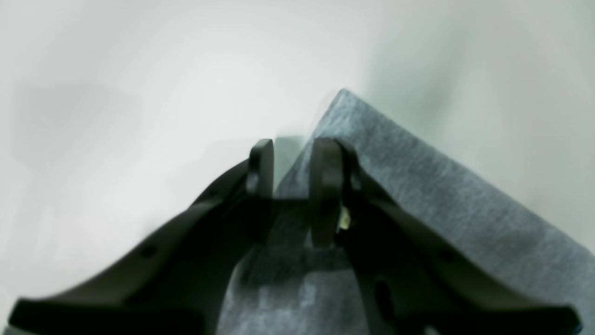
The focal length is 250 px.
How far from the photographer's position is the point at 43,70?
0.363ft

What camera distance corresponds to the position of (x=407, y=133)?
5.67 inches

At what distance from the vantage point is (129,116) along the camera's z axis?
0.12 meters

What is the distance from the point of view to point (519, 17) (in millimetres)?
156

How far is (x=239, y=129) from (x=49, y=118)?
3.29 inches

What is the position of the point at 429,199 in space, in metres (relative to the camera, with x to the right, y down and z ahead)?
(0.074, 0.017, 0.148)

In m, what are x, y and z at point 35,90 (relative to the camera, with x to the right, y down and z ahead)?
(-0.119, -0.035, 0.110)

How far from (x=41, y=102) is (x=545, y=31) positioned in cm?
28.5

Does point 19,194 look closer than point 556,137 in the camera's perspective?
Yes

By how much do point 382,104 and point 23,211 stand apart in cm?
18.2

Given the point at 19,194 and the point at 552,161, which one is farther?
the point at 552,161

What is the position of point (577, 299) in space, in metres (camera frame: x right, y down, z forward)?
(0.192, 0.090, 0.171)

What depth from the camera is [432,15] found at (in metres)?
0.14

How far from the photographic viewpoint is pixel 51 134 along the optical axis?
11.2 centimetres

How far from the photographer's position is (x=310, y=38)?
0.13 m

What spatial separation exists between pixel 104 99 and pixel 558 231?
277 mm

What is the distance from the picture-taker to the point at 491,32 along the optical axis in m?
0.15

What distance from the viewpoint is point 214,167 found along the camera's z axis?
12.6 cm

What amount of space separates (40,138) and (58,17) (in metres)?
0.06

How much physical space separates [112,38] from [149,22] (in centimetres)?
1.8
